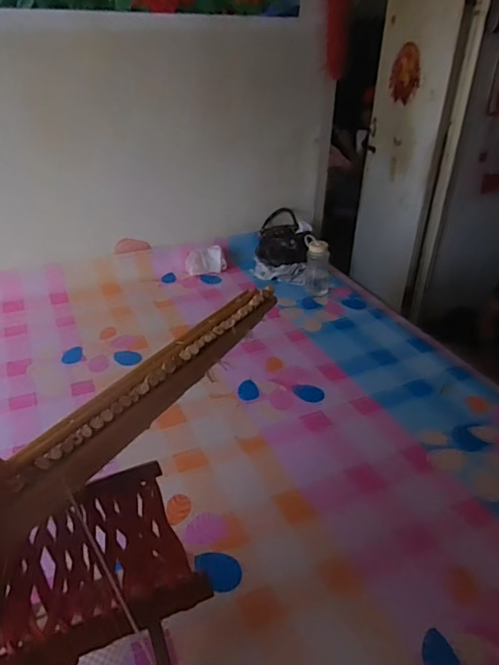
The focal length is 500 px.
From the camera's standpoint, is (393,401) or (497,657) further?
(393,401)

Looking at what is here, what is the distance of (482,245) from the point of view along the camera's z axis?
2170mm

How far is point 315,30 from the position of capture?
5.146ft

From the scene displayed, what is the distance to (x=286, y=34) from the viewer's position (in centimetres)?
157.1

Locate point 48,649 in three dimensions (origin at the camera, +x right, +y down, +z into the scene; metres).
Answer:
(-0.220, 0.347, 0.550)

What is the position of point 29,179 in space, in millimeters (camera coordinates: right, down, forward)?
(-724, -504, 1654)

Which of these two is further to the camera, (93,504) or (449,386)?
(449,386)

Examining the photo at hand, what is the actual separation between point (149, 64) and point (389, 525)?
1500 mm

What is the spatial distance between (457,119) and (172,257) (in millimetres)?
1227

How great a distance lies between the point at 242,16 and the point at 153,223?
72.9 cm

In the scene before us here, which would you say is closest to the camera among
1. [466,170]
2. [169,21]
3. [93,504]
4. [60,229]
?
[93,504]

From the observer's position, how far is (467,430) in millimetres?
1168

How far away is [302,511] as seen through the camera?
0.97m

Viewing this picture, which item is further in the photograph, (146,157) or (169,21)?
(146,157)

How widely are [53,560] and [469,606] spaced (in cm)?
63.6

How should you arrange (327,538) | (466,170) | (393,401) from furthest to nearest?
(466,170)
(393,401)
(327,538)

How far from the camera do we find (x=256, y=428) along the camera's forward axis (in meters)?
1.17

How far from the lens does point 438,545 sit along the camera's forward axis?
86.7 cm

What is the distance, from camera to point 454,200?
2.11 m

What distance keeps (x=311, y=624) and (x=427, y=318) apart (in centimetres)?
175.8

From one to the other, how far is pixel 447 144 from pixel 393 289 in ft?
2.23

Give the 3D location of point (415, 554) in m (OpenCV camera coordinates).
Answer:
(0.285, 0.380, 0.860)

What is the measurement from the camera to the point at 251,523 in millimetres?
963
